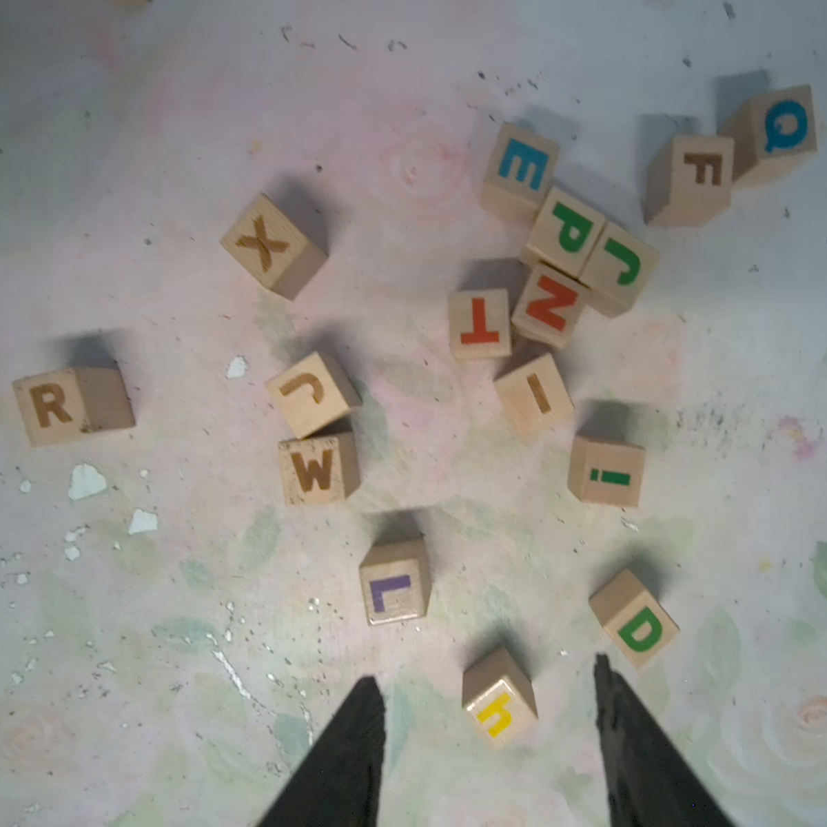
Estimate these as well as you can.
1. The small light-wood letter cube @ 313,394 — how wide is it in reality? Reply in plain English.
Probably around 35 mm.
